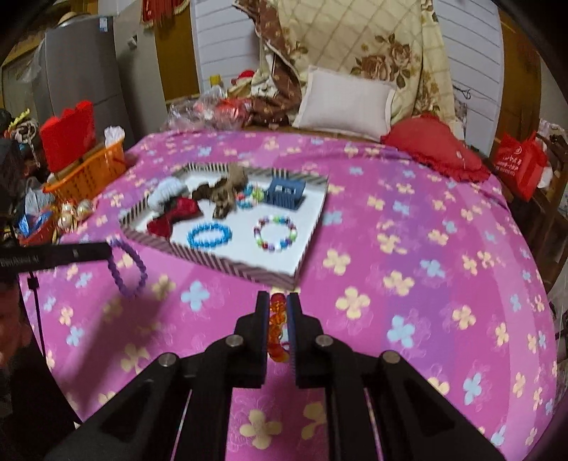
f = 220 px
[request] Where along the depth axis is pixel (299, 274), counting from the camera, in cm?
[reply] approximately 27.0 cm
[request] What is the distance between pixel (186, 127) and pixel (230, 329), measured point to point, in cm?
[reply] approximately 92.0 cm
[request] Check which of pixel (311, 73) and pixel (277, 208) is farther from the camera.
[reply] pixel (311, 73)
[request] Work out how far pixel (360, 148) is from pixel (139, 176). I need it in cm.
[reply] approximately 63.2 cm
